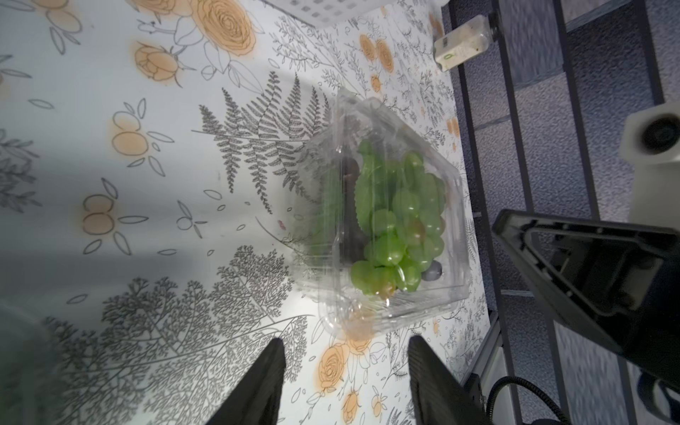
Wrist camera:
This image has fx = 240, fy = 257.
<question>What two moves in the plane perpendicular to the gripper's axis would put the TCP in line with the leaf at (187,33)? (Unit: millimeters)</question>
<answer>It's 90 millimeters left and 112 millimeters up in the gripper's frame.</answer>
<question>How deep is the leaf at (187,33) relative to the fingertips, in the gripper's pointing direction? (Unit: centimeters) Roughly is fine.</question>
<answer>About 10 centimeters along the axis.</answer>
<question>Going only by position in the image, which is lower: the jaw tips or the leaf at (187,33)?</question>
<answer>The jaw tips are lower in the image.</answer>
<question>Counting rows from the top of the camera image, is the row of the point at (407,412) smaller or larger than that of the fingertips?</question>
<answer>The row number is larger for the point at (407,412).</answer>
